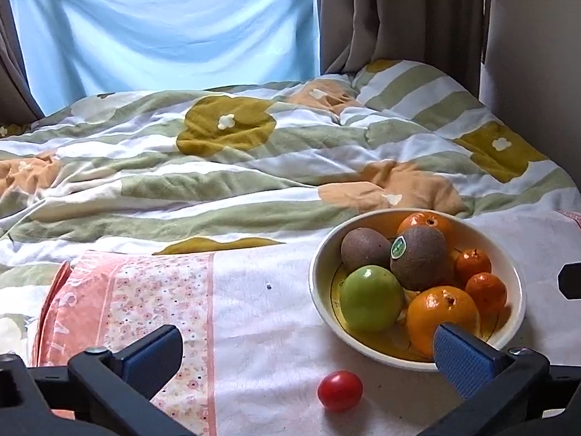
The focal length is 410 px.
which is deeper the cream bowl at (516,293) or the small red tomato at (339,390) The cream bowl
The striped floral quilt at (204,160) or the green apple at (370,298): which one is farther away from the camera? The striped floral quilt
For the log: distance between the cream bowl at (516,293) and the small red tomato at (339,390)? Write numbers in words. Seven inches
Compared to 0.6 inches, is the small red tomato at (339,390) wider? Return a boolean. True
